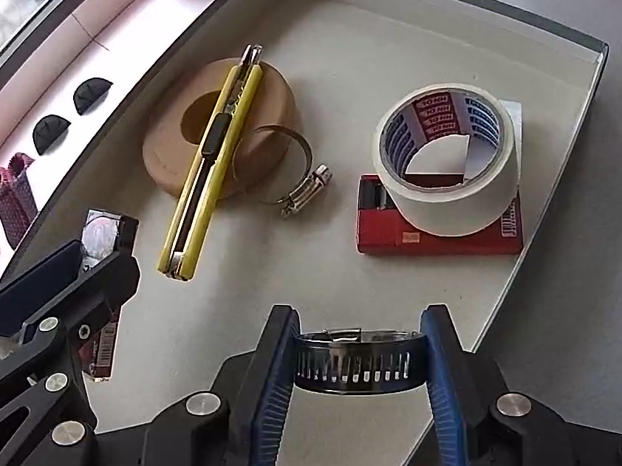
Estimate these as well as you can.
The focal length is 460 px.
The white tape roll at (439, 111) is roughly 50 millimeters across.
